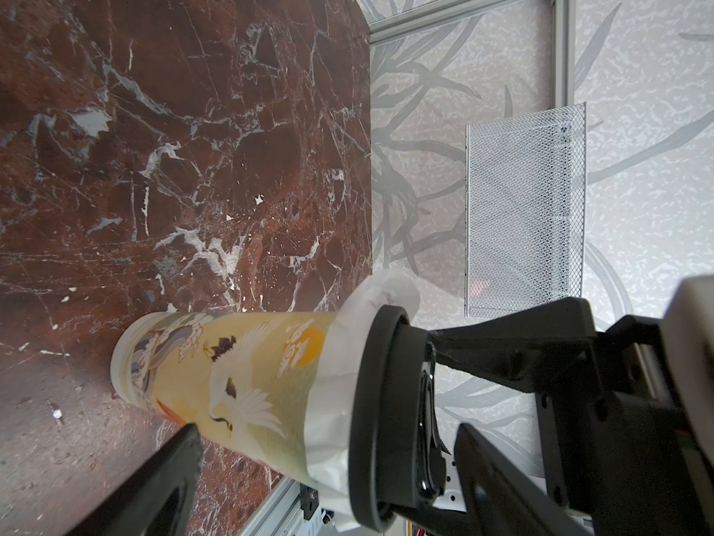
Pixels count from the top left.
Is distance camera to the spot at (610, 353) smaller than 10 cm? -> No
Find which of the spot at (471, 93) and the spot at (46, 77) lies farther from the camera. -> The spot at (471, 93)
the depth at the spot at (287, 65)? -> About 36.2 cm
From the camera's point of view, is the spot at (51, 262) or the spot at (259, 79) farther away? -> The spot at (259, 79)
